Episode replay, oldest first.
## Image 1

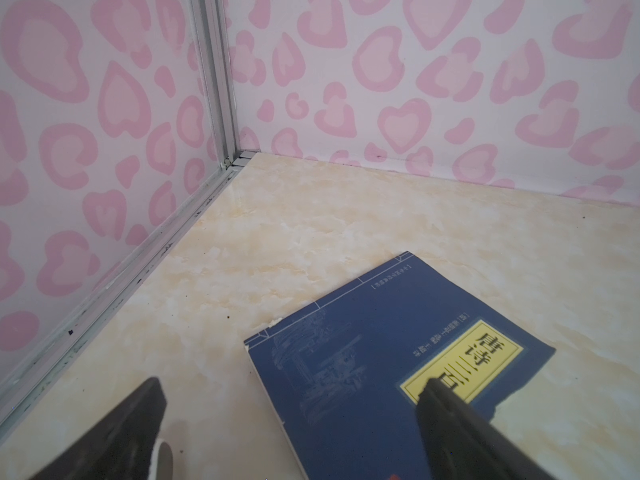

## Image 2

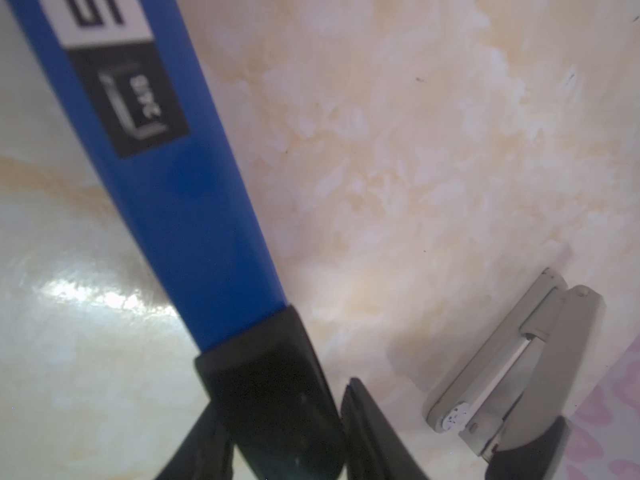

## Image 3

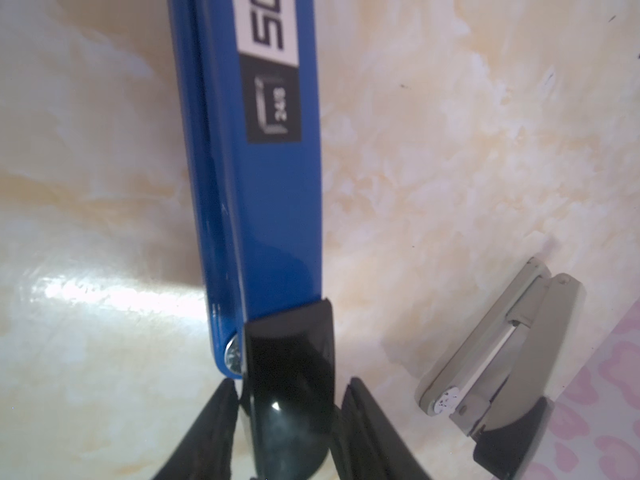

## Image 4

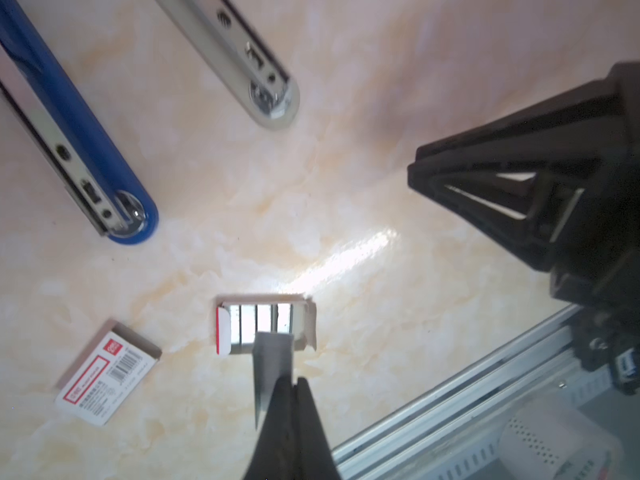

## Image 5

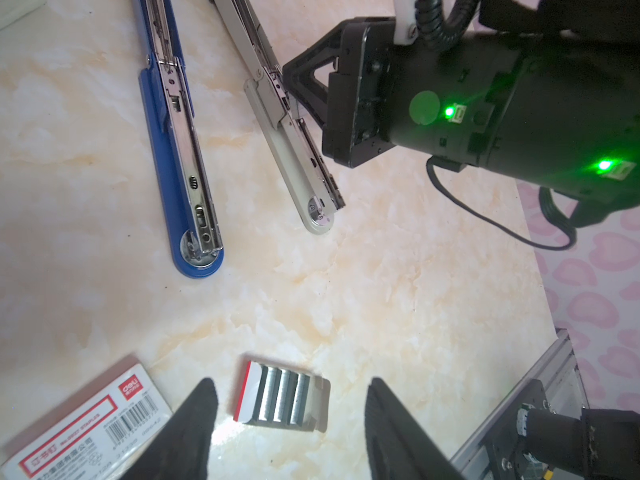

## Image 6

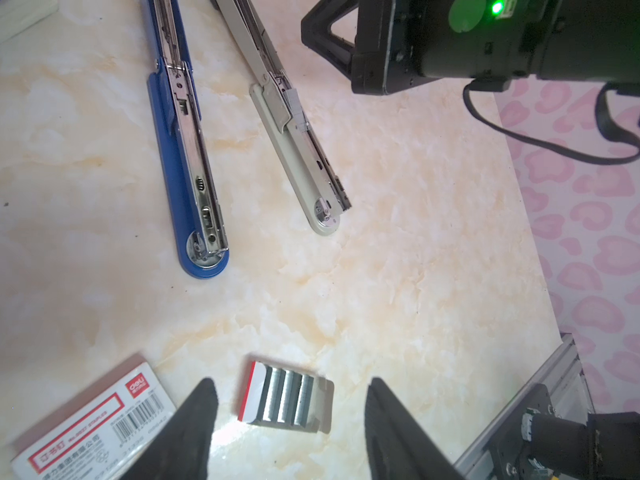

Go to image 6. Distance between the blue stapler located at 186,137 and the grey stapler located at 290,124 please 0.097 m
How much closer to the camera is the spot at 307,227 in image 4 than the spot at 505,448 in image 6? 0.176 m
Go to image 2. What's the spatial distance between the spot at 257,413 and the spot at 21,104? 0.097 m
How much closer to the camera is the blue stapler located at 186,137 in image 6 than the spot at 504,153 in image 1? 0.235 m
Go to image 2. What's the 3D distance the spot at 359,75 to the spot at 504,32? 0.073 m
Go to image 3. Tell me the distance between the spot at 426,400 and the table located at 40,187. 0.289 m
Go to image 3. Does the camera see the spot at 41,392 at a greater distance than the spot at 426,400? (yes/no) no
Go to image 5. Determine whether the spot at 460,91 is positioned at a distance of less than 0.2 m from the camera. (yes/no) yes
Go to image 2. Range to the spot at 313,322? 0.138 m
